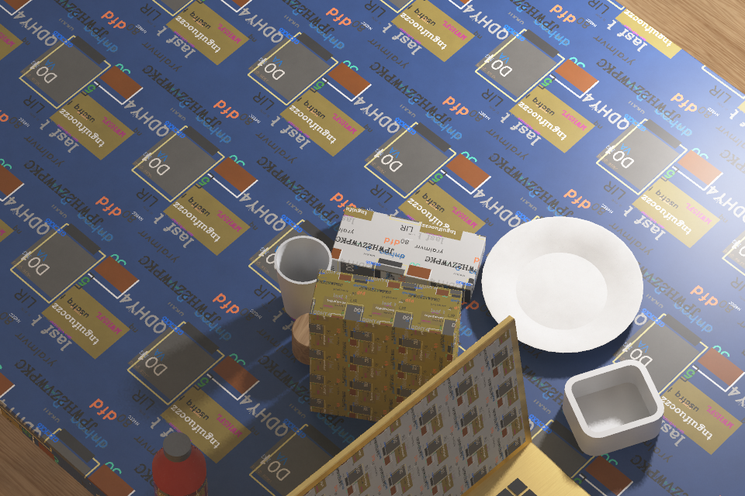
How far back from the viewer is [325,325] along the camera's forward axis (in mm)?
3176

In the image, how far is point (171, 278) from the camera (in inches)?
135.16

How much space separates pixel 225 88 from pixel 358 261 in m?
0.314

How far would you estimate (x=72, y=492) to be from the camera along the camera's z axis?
13.202 ft

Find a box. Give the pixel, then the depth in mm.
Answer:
[376, 342], 3186 mm

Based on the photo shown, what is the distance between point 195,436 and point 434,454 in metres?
0.302

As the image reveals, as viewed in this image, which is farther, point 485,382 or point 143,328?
point 143,328

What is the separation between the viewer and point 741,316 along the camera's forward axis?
11.199 feet

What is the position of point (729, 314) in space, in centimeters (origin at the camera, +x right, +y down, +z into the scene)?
(41.4, 7.7, 341.5)

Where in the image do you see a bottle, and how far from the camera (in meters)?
(179, 468), 3.146 meters

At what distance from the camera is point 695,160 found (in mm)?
3534

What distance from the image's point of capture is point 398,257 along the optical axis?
134.60 inches

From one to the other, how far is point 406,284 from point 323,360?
13.5 centimetres

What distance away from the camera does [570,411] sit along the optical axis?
10.863 ft

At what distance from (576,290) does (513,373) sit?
0.255m

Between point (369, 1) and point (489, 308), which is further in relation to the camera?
point (369, 1)

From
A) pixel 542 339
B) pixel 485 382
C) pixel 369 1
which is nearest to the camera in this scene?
pixel 485 382

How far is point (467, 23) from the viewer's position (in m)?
3.643

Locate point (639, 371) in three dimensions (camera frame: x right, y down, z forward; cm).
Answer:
(30.2, 14.0, 332.7)
